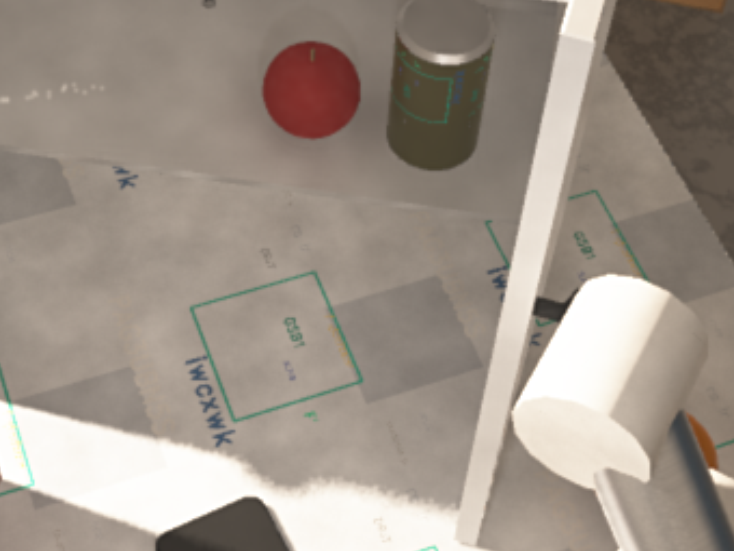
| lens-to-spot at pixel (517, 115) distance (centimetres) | 118.1 |
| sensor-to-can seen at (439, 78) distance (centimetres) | 106.1 |
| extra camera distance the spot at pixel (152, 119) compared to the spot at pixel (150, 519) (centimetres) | 16.7 |
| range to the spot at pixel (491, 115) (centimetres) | 118.0 |
